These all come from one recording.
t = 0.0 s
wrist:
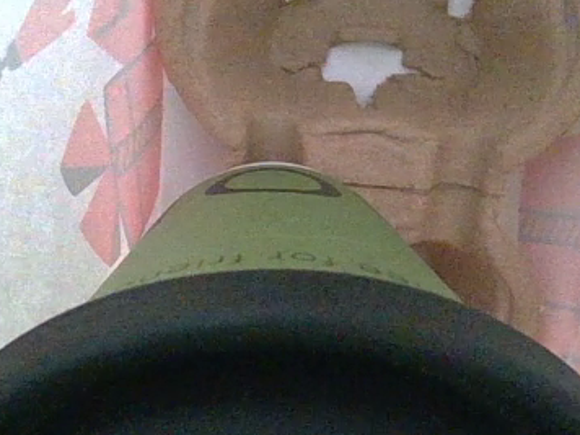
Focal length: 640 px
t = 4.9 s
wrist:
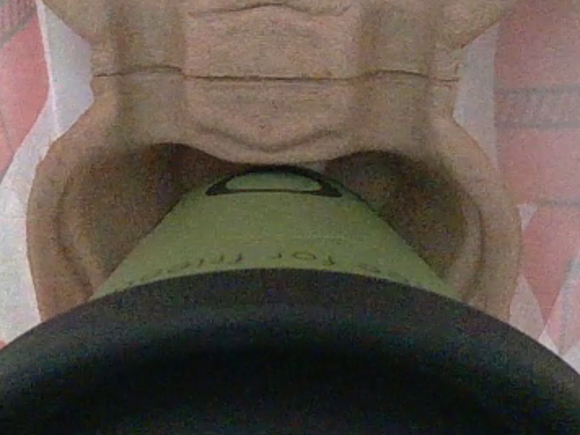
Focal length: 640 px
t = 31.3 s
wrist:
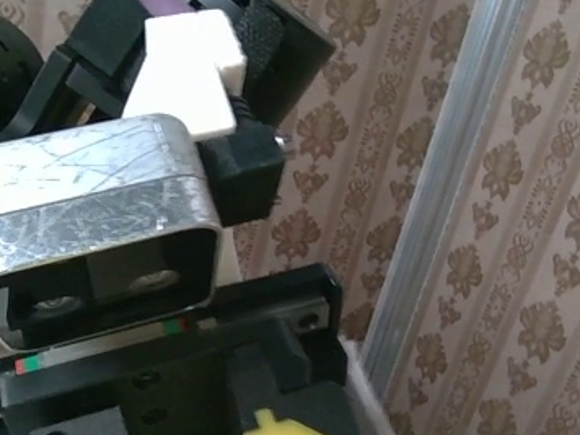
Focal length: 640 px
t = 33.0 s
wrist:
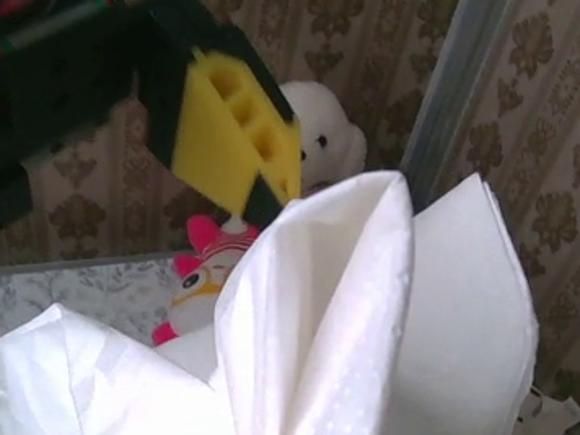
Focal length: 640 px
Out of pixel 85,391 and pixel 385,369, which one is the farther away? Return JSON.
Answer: {"estimate": "pixel 85,391"}
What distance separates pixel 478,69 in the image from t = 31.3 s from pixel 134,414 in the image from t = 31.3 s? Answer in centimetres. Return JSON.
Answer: {"estimate_cm": 72.2}
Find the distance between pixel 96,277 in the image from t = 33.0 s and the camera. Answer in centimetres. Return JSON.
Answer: {"estimate_cm": 72.9}
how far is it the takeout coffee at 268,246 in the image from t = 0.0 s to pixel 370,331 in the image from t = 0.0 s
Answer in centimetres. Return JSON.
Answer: {"estimate_cm": 2.5}
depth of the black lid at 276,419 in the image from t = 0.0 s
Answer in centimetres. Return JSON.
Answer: {"estimate_cm": 5.3}
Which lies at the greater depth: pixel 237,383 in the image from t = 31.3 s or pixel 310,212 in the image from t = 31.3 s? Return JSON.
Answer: {"estimate": "pixel 310,212 in the image from t = 31.3 s"}
